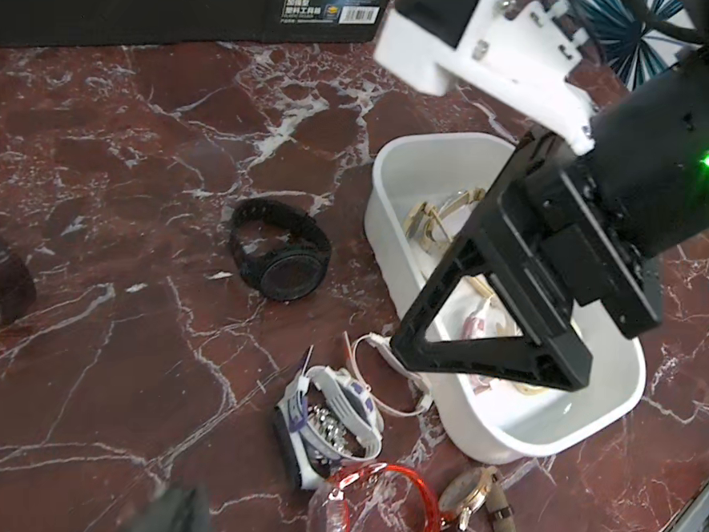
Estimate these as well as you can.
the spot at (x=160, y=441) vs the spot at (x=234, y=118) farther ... The spot at (x=234, y=118)
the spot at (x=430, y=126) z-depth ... 21.5 inches
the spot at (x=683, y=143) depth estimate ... 6.3 inches
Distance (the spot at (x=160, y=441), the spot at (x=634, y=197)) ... 11.3 inches
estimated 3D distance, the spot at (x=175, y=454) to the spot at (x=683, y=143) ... 12.0 inches
